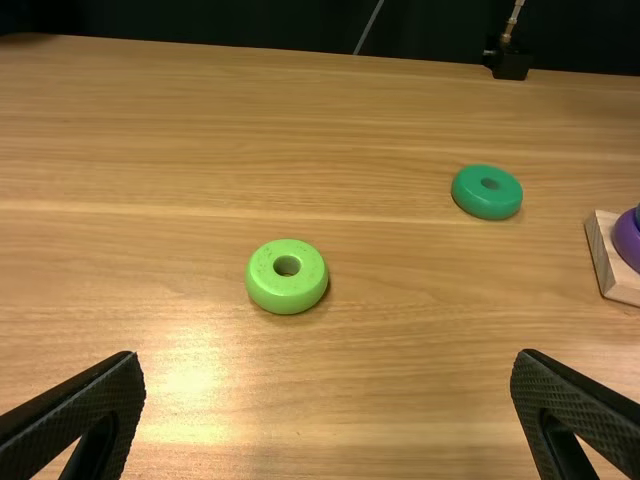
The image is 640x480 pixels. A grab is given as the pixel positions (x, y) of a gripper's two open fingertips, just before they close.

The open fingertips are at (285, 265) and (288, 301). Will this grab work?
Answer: No

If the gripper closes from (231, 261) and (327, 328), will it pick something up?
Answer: Yes

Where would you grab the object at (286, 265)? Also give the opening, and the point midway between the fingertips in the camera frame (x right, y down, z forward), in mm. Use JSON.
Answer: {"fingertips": [[230, 283], [342, 284]], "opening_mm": 72, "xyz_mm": [-23, 29, 253]}

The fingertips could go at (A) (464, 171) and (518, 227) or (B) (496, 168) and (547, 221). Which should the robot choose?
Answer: A

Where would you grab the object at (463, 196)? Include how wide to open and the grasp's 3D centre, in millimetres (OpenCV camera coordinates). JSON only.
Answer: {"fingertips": [[439, 181], [529, 215]], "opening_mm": 79, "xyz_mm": [137, -35, 335]}

